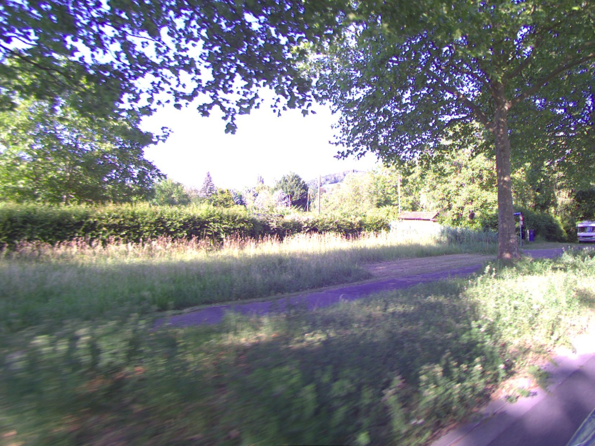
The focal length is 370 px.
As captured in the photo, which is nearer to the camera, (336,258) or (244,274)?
(244,274)

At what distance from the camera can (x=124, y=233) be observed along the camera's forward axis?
17.3 m

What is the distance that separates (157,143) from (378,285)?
912 cm

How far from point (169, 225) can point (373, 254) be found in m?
11.3

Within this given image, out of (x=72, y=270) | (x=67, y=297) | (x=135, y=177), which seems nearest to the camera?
(x=67, y=297)

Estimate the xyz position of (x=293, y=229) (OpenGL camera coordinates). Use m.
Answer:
(-0.20, -0.43, -25.52)

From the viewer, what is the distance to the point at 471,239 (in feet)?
95.0

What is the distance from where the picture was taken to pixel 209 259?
1713 centimetres

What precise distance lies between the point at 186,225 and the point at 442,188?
30.1 metres

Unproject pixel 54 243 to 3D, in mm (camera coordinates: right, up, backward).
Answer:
(-9895, -799, -15624)

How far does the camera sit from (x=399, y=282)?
568 inches

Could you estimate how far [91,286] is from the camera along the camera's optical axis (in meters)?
11.4

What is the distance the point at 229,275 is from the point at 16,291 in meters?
6.19

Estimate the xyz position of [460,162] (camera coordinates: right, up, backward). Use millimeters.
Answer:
(18355, 6506, -40376)

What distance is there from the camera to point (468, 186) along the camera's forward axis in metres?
36.6

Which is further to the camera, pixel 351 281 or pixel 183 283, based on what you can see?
pixel 351 281

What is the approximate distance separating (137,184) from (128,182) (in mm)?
516

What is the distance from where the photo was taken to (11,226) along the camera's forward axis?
14.8 m

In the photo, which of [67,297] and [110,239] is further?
[110,239]

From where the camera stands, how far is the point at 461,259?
22.4 meters

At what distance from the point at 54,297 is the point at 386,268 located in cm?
1381

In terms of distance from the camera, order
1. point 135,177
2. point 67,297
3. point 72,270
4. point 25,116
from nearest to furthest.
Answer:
point 67,297 < point 72,270 < point 25,116 < point 135,177

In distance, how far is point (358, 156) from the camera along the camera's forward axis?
13764 mm
